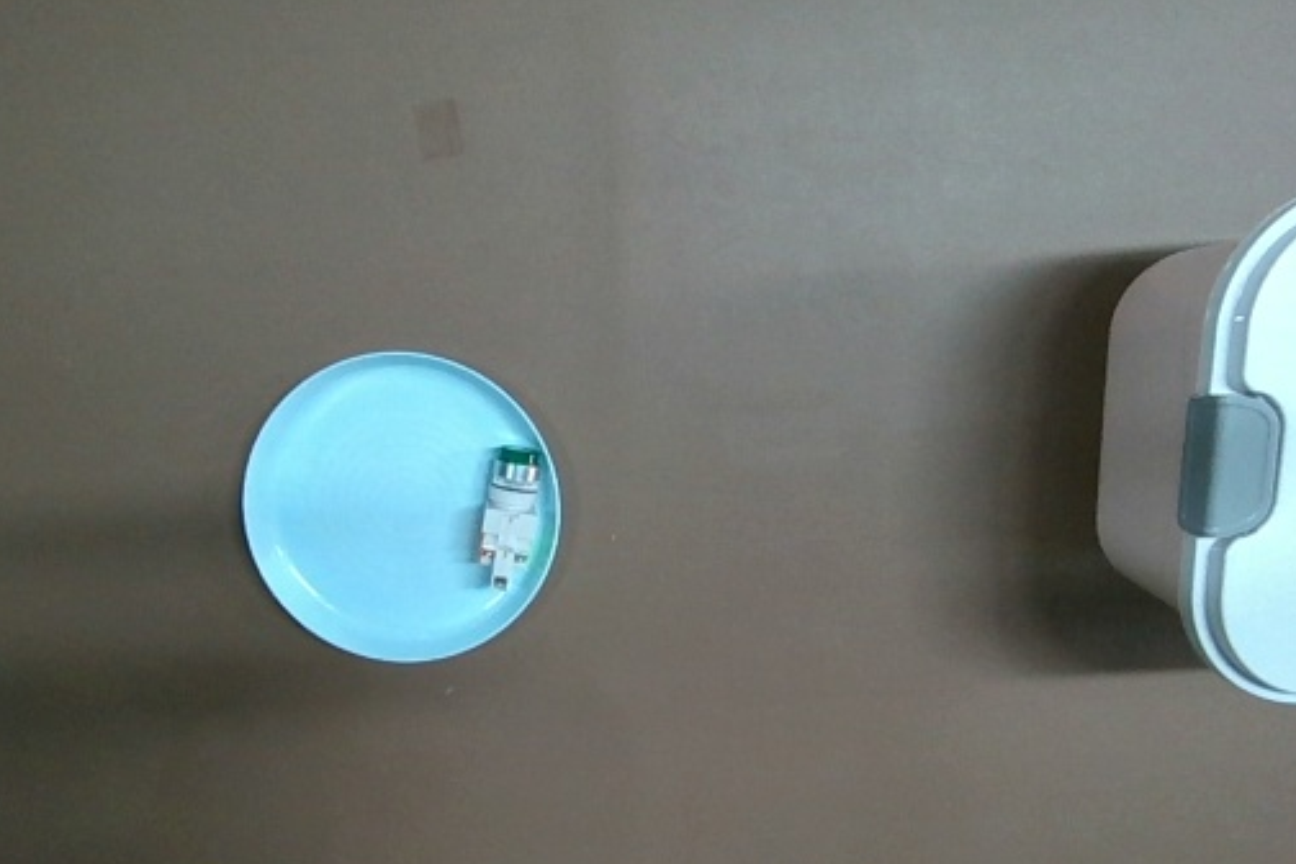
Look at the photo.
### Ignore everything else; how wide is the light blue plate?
approx. 18.6 centimeters

